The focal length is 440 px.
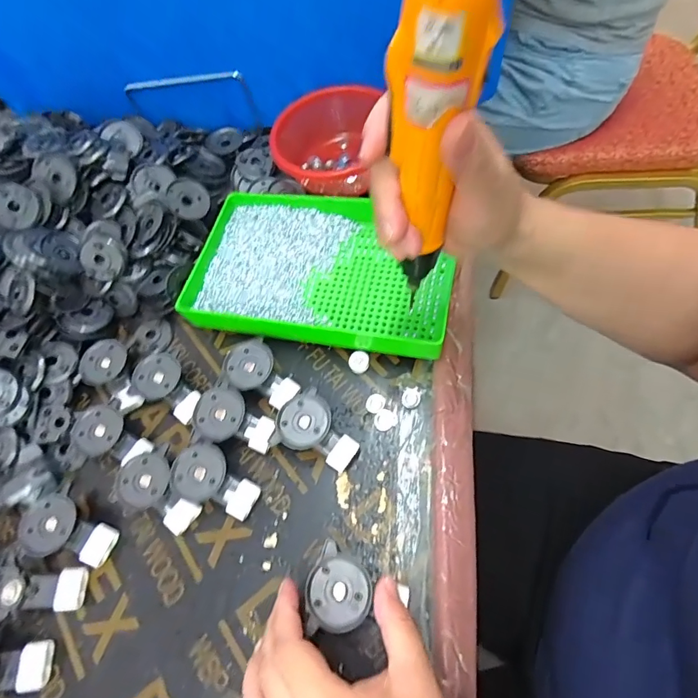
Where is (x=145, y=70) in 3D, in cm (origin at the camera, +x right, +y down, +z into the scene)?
(-23.7, -32.5, 51.5)

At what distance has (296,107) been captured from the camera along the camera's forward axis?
1.618 ft

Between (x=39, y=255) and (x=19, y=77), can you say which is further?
(x=19, y=77)

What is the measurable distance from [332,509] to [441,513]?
83 mm

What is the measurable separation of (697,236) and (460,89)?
247 millimetres

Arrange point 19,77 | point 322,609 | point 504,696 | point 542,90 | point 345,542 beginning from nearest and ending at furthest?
1. point 322,609
2. point 345,542
3. point 504,696
4. point 19,77
5. point 542,90

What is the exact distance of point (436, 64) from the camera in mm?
194

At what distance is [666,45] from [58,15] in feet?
3.525

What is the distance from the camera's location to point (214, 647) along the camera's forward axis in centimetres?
30.7

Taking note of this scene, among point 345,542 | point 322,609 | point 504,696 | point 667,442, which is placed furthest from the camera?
point 667,442

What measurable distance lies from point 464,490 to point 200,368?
260 millimetres

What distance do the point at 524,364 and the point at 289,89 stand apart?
2.967ft

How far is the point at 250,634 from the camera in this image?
1.023ft

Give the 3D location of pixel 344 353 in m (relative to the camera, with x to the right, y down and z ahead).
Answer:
(-0.004, 0.004, 0.404)

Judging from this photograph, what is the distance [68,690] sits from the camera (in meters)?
0.311

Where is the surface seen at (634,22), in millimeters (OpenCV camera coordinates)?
(445, -509, 691)

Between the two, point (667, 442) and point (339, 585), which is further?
point (667, 442)

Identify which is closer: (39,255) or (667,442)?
(39,255)

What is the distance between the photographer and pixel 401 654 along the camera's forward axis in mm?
255

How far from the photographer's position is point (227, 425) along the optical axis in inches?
14.18

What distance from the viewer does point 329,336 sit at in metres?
0.381

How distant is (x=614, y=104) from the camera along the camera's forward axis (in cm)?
79.1

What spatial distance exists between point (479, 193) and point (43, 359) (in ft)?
1.305
